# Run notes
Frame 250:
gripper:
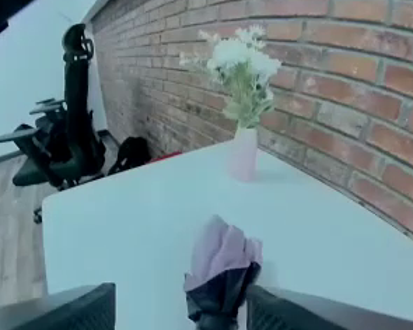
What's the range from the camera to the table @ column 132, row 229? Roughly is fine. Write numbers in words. thirty-six centimetres
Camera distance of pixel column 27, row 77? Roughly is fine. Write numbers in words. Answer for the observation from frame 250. one hundred seventy-nine centimetres
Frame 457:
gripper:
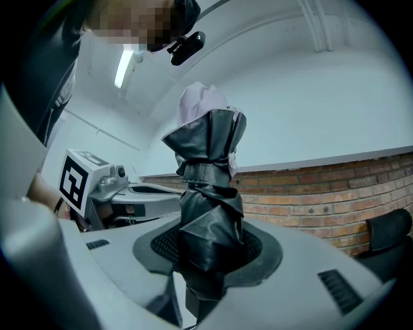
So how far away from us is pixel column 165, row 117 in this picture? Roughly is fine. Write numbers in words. two hundred fifty-five centimetres
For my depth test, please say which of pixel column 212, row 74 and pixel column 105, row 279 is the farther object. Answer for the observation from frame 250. pixel column 212, row 74
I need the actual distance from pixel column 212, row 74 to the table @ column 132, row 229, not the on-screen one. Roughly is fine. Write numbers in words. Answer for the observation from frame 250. thirty-nine centimetres
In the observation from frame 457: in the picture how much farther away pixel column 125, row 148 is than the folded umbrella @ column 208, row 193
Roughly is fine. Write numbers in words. two hundred four centimetres
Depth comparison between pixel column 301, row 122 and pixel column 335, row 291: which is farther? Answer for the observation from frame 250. pixel column 301, row 122
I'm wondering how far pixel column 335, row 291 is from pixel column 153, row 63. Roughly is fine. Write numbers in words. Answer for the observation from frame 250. one hundred eighteen centimetres
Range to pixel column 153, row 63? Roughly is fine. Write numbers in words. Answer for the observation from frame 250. one hundred six centimetres
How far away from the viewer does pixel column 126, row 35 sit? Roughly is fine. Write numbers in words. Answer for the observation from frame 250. one hundred twenty-four centimetres
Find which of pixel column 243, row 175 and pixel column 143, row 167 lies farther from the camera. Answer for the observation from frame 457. pixel column 143, row 167
